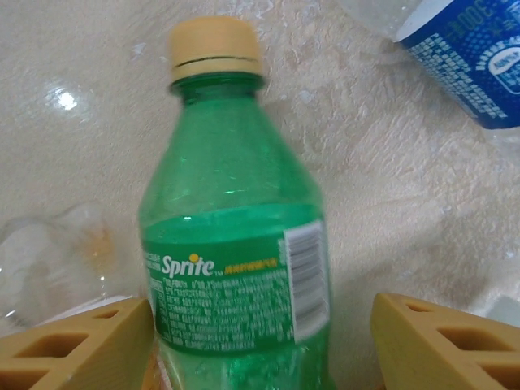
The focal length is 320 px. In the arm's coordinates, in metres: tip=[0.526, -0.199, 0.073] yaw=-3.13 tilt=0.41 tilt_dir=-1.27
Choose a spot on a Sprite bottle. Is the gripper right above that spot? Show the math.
Sprite bottle: at (236, 244)
Spot straight below the gripper: (259, 308)
Error right in the image ~ -0.003 m
Error up in the image ~ 0.023 m
Image right, in the arm's axes = (cos(yaw), sin(yaw)) = (cos(-3.13), sin(-3.13)) = (-1.000, -0.012)
Image up, in the arm's axes = (-sin(yaw), cos(yaw)) = (0.012, -1.000)
Move = error right * image right + error up * image up = -0.003 * (-1.000, -0.012) + 0.023 * (0.012, -1.000) = (0.003, -0.023) m
Target = tip + move = (0.526, -0.199) + (0.003, -0.023) = (0.529, -0.222) m
Distance to move = sqrt(0.003**2 + (-0.023)**2) = 0.023 m
Lined up (within 0.02 m)? 0.023 >= 0.02, so no
